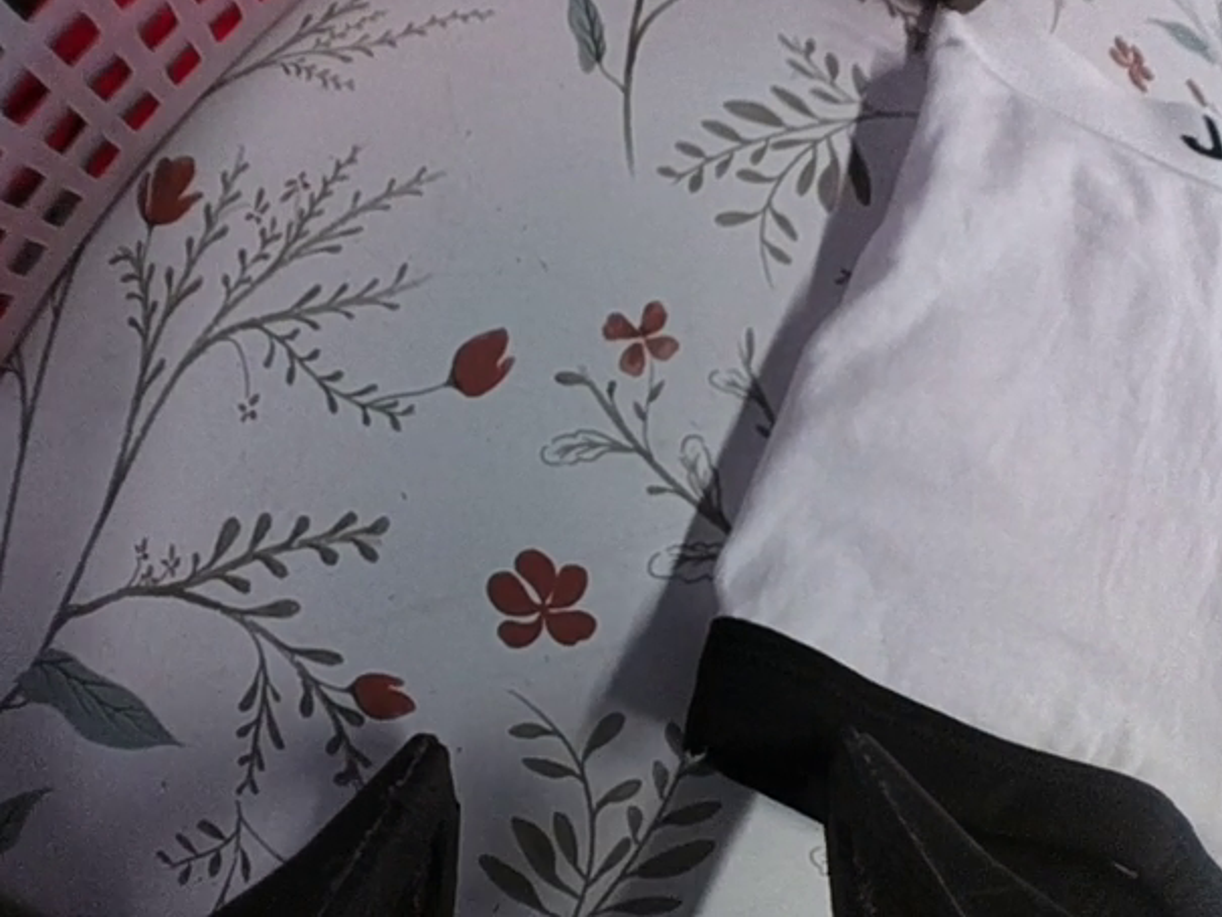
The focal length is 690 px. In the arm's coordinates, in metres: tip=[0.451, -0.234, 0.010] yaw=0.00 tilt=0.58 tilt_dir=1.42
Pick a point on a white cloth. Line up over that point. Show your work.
White cloth: pixel (1006, 501)
Where the gripper would land: (637, 749)
Offset right in the image ≈ 0.069 m
Offset up in the image ≈ 0.039 m
Image right, in the arm's axes = (cos(yaw), sin(yaw)) = (cos(0.00), sin(0.00)) = (1.000, 0.000)
Image up, in the arm's axes = (-sin(yaw), cos(yaw)) = (0.000, 1.000)
Move = offset right · image right + offset up · image up = 0.069 · (1.000, 0.000) + 0.039 · (0.000, 1.000) = (0.069, 0.039) m
Goal = tip + move = (0.451, -0.234) + (0.069, 0.039) = (0.520, -0.195) m
Distance to move = √(0.069² + 0.039²) = 0.079 m
Lined up to begin with (within 0.02 m)? 0.079 ≥ 0.02, so no
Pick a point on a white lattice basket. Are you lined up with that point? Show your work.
White lattice basket: pixel (118, 37)
Where the gripper would land: (637, 749)
Offset right in the image ≈ -0.078 m
Offset up in the image ≈ 0.102 m
Image right, in the arm's axes = (cos(yaw), sin(yaw)) = (cos(0.00), sin(0.00)) = (1.000, 0.000)
Image up, in the arm's axes = (-sin(yaw), cos(yaw)) = (0.000, 1.000)
Move = offset right · image right + offset up · image up = -0.078 · (1.000, 0.000) + 0.102 · (0.000, 1.000) = (-0.078, 0.102) m
Goal = tip + move = (0.451, -0.234) + (-0.078, 0.102) = (0.373, -0.132) m
Distance to move = √((-0.078)² + 0.102²) = 0.128 m
Lined up (within 0.02 m)? 0.128 ≥ 0.02, so no
